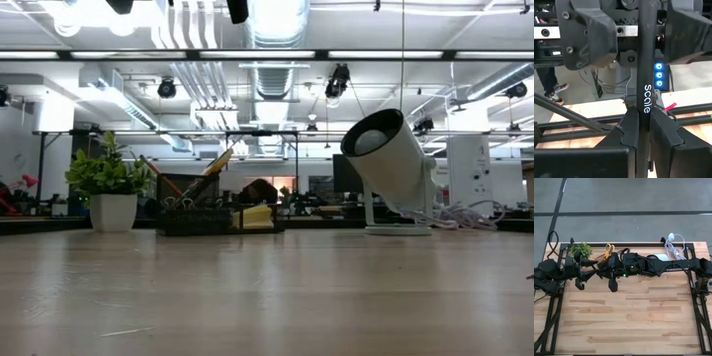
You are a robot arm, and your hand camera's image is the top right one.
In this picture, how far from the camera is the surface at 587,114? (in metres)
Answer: I'd estimate 0.637 metres.
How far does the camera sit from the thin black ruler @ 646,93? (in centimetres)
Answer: Somewhere near 9.3 centimetres.
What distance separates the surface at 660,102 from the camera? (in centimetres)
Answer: 56.9 centimetres, roughly.
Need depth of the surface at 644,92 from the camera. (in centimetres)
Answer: Depth: 9.3 centimetres.
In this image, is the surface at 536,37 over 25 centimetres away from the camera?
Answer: No
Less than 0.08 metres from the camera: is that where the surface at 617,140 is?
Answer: Yes
